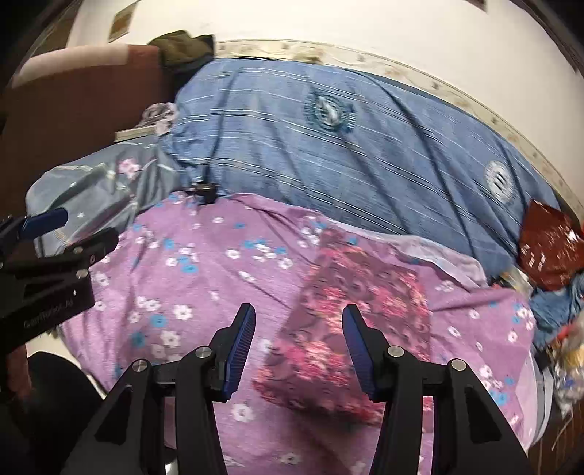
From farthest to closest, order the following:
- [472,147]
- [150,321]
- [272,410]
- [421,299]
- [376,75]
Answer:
1. [376,75]
2. [472,147]
3. [421,299]
4. [150,321]
5. [272,410]

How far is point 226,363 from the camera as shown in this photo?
0.238 ft

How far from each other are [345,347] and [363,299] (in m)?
0.078

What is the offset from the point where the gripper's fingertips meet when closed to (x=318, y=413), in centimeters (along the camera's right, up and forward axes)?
(2.3, -13.7, 6.2)

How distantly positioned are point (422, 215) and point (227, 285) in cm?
48.7

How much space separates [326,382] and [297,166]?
487 mm

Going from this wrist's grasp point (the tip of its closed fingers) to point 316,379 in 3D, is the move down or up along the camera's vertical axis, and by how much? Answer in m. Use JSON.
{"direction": "down", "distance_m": 0.105}

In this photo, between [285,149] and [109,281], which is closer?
[109,281]

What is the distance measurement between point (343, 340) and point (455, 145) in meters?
0.580

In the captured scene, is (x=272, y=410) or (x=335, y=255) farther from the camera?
(x=335, y=255)

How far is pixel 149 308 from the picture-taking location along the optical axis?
26.4cm

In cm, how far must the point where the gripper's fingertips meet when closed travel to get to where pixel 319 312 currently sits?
15.1

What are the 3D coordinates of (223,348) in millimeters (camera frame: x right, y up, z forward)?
(-29, -39, 80)

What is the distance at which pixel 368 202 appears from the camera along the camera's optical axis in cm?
53.4

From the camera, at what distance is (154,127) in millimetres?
592

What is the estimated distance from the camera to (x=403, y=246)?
19.52 inches

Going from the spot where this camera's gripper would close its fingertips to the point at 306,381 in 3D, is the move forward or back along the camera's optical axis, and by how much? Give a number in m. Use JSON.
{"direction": "forward", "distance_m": 0.082}

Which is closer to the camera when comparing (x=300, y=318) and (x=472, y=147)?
(x=300, y=318)

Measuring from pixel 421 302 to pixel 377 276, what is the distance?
0.307 ft

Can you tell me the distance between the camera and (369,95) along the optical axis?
0.470 m

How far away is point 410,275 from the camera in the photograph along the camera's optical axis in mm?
379

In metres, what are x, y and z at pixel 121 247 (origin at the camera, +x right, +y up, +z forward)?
(-0.326, 0.004, 0.326)

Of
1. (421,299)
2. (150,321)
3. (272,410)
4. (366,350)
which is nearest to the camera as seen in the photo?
(366,350)

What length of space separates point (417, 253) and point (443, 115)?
1.341ft

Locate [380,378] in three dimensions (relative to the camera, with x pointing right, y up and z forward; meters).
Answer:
(0.030, -0.046, 0.067)

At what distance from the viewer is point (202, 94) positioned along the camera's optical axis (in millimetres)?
534

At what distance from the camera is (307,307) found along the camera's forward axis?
0.919 feet
